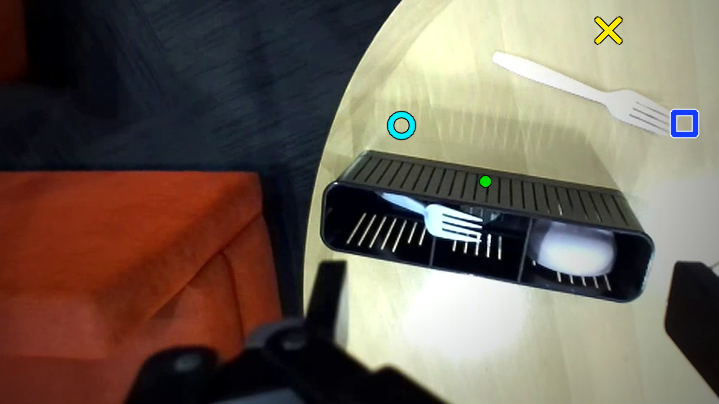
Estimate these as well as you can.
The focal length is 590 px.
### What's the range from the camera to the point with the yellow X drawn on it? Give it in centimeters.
About 48.4 cm

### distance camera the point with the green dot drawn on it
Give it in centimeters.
About 51.3 cm

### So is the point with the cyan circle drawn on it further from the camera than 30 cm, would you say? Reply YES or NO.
YES

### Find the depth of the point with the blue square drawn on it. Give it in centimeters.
About 49.3 cm

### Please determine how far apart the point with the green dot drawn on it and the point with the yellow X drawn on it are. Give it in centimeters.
About 15.9 cm

